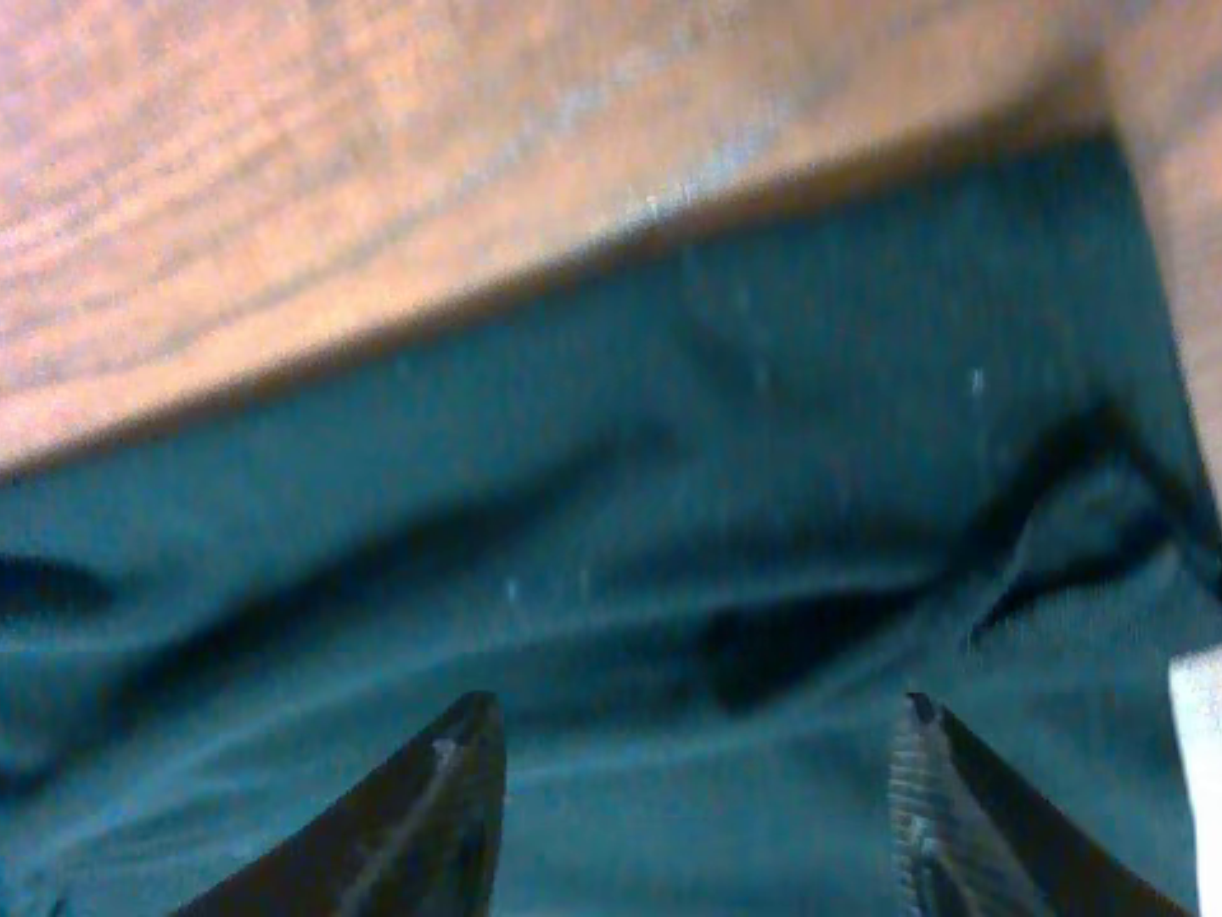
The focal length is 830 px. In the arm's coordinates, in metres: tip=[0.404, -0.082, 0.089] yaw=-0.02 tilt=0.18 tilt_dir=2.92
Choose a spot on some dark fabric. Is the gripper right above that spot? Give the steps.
Dark fabric: at (790, 482)
Going straight down, the gripper lands at: (781, 444)
Offset right in the image ≈ 0.002 m
Offset up in the image ≈ -0.009 m
Image right, in the arm's axes = (cos(yaw), sin(yaw)) = (cos(-0.02), sin(-0.02)) = (1.000, -0.020)
Image up, in the arm's axes = (-sin(yaw), cos(yaw)) = (0.020, 1.000)
Move = offset right × image right + offset up × image up = 0.002 × (1.000, -0.020) + (-0.009) × (0.020, 1.000) = (0.002, -0.009) m
New position = tip + move = (0.404, -0.082) + (0.002, -0.009) = (0.406, -0.091) m
Length of the move = √(0.002² + (-0.009)²) = 0.009 m
Lined up (within 0.02 m)? 0.009 < 0.02, so yes
